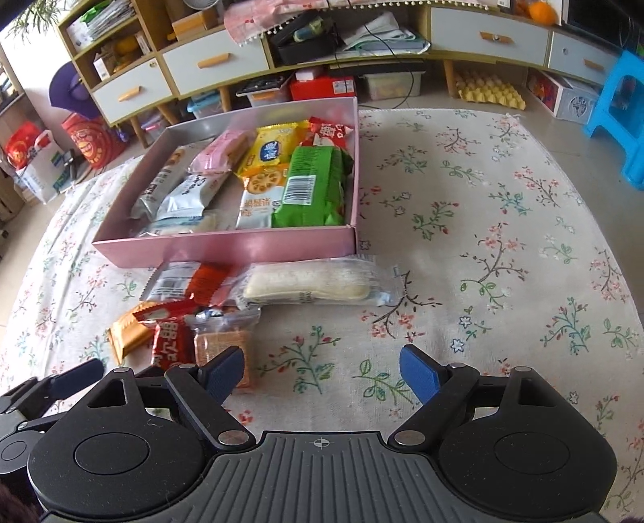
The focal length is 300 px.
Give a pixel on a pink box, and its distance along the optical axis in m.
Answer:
(225,248), 0.215 m

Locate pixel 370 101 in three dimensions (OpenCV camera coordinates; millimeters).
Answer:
(172, -634, 946)

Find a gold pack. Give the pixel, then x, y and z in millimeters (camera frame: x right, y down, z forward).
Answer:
(126, 332), at (-162, 46, 207)

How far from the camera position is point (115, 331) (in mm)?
210

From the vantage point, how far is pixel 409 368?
11.4cm

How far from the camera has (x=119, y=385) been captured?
0.074 metres

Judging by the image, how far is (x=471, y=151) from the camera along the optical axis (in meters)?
0.276

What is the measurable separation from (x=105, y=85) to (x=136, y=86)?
0.505 feet

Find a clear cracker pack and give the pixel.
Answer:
[221,342]

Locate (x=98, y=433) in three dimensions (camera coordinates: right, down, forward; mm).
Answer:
(-51, 35, 47)

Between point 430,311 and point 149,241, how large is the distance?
22.2 centimetres

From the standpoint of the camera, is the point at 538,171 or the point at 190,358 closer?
the point at 190,358

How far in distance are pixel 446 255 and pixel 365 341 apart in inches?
3.62

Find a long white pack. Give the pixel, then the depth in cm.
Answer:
[309,284], 19.3 cm

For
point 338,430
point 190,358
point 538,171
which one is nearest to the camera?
point 338,430

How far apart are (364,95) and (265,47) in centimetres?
40.0

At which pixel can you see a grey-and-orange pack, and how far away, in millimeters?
(188, 282), 211 millimeters

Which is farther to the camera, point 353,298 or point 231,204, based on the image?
point 231,204

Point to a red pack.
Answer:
(172, 342)

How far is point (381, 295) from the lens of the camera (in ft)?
0.621

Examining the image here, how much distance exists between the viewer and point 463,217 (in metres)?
0.232

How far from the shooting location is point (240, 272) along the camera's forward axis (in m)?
0.224

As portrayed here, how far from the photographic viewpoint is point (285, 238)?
0.656ft
